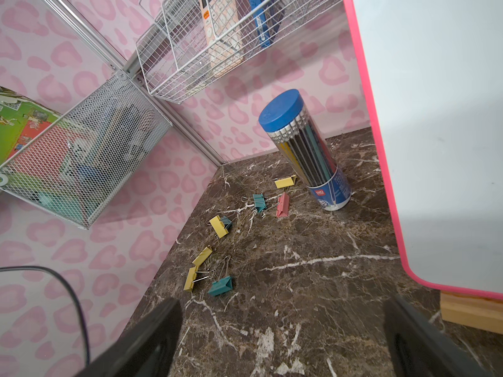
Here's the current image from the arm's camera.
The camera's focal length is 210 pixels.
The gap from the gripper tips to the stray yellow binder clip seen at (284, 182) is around 42.5 cm.
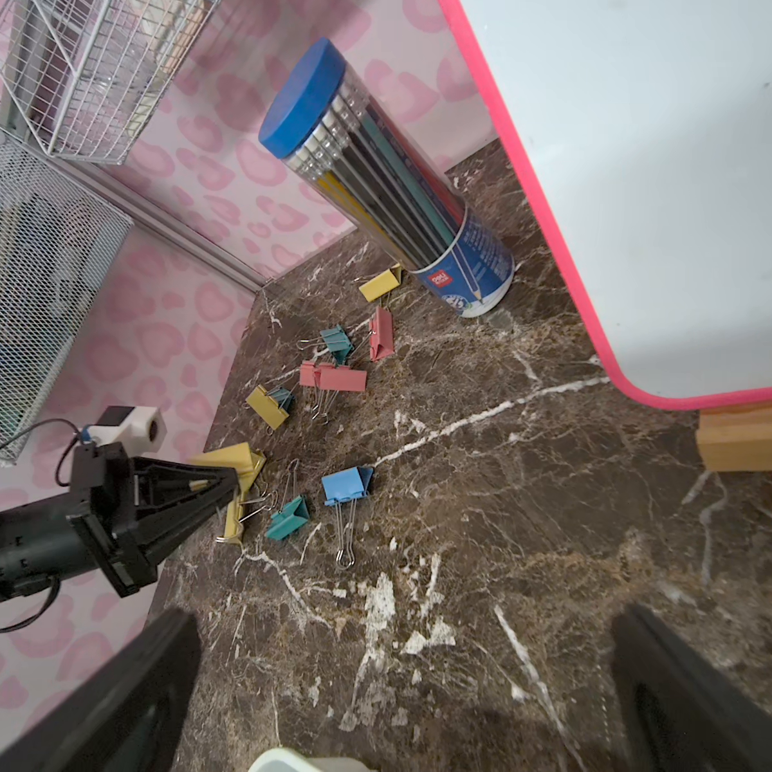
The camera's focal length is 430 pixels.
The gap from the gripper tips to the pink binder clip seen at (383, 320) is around 37.6 cm.
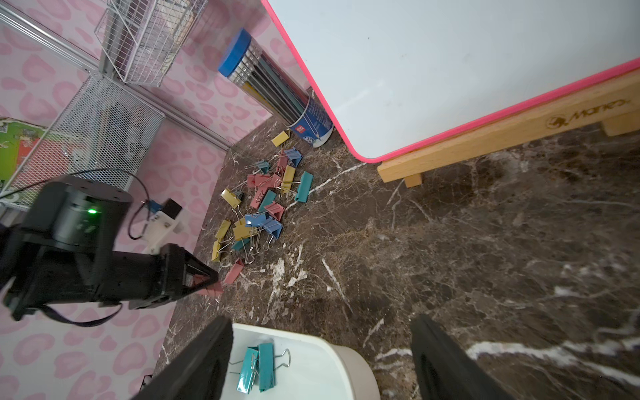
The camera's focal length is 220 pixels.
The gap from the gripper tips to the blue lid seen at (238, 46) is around 34.0 cm.
